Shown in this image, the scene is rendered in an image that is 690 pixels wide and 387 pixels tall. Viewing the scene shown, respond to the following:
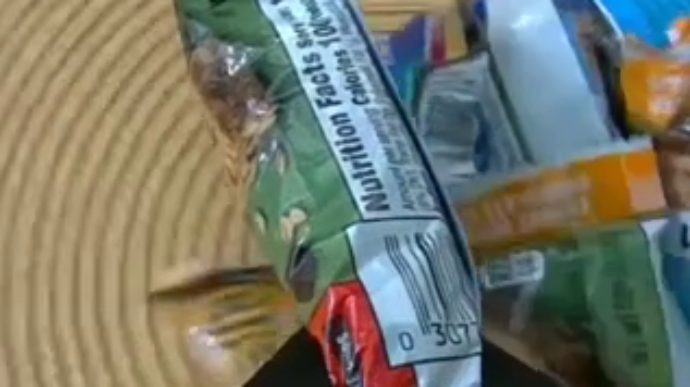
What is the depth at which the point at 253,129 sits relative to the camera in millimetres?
104

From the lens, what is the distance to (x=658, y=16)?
0.489ft

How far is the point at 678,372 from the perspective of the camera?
0.398ft

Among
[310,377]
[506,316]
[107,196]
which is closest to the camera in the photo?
[310,377]

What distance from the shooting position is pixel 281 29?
10.5cm

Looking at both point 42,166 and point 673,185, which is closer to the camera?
point 673,185

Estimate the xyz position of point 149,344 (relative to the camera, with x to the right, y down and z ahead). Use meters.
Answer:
(-0.045, 0.035, 0.158)

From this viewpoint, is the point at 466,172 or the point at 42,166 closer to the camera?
the point at 466,172

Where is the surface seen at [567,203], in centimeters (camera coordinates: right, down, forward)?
(3.9, 0.2, 12.4)

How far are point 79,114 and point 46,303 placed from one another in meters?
0.05

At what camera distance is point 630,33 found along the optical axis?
5.77 inches

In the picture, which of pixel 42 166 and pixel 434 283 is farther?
pixel 42 166

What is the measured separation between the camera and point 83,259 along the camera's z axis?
0.16m

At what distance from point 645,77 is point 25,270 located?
0.14m

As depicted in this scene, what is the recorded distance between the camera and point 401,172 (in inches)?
3.74

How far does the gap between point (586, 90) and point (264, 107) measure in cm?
6.5

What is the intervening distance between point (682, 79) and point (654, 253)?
30 mm

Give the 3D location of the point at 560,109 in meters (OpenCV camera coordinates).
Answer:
(0.041, -0.016, 0.135)

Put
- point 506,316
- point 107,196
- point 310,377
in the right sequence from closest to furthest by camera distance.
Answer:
point 310,377
point 506,316
point 107,196

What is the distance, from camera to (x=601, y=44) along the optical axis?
0.14 meters

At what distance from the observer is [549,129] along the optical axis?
13.4 centimetres

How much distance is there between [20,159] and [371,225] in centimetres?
11.7

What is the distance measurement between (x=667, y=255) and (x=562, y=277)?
0.02 metres
